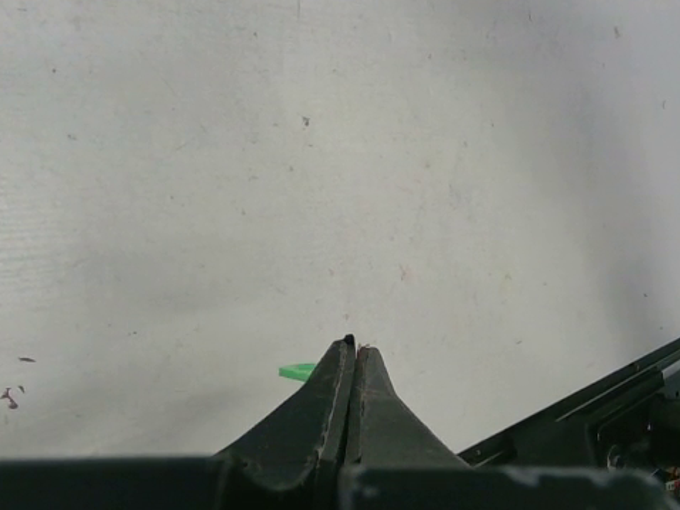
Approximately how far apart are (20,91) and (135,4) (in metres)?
0.071

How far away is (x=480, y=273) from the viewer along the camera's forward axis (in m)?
0.393

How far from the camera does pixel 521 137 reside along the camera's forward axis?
43.9cm

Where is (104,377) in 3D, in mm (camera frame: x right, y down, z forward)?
(-103, 54, 248)

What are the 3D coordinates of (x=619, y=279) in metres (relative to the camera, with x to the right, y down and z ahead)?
(0.259, 0.022, 0.501)

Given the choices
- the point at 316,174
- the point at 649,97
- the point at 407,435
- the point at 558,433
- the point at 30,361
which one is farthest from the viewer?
the point at 649,97

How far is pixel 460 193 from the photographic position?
15.41 inches

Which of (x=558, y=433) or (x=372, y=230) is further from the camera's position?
(x=558, y=433)

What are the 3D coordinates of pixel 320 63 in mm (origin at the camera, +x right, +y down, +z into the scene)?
(-11, -112, 336)

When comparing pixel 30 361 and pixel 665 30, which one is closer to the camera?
pixel 30 361

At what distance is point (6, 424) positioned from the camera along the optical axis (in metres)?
0.226

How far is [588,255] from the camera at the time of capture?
474 mm

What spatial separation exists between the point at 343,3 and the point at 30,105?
0.192 meters

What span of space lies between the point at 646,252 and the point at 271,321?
41.6cm

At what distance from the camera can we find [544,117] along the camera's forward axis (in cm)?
46.0

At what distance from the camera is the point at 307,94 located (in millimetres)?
329

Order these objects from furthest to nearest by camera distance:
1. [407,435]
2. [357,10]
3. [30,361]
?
[357,10] > [30,361] > [407,435]

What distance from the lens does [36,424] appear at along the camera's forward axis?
23.1 centimetres

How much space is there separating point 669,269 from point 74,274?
1.814 feet

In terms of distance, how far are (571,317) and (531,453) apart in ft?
0.389

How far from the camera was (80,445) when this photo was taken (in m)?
0.239

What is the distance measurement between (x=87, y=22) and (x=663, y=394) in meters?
0.540

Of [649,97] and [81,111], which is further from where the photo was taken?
[649,97]
